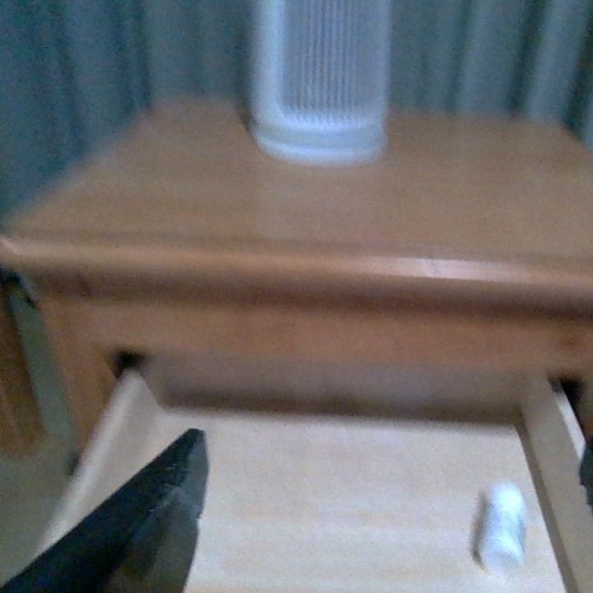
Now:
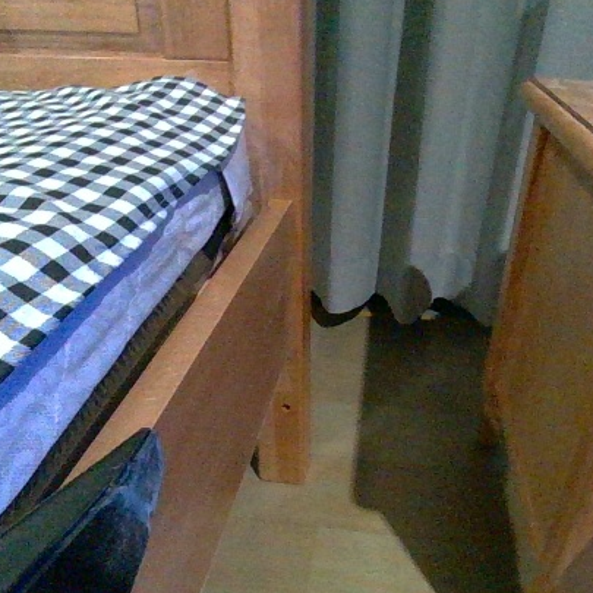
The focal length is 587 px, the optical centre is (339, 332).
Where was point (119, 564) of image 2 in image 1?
on the gripper
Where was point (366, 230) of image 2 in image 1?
hidden
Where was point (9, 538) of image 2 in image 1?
on the gripper
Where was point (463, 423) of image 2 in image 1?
hidden
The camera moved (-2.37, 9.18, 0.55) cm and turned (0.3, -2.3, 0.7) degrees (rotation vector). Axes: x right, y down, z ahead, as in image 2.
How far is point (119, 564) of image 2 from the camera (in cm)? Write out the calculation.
Match in image 1: it moves with the camera, so can't triangulate
Depth ≈ 8.8 cm
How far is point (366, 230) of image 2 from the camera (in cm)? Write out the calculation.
Match in image 1: hidden, so can't triangulate
Depth ≈ 98.2 cm
